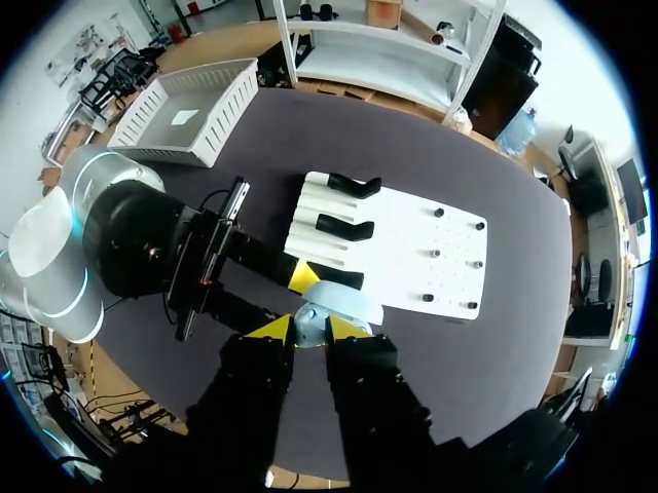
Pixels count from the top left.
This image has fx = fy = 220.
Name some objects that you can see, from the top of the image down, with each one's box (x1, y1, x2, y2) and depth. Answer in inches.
1. white metal shelf: [297, 44, 451, 112]; 46.0 in
2. white plastic basket: [108, 59, 258, 167]; 14.9 in
3. white pegboard: [285, 172, 488, 319]; 10.5 in
4. black curved handle: [327, 173, 381, 199]; 10.7 in
5. black curved handle: [316, 214, 374, 241]; 9.8 in
6. black curved handle: [307, 262, 364, 290]; 9.2 in

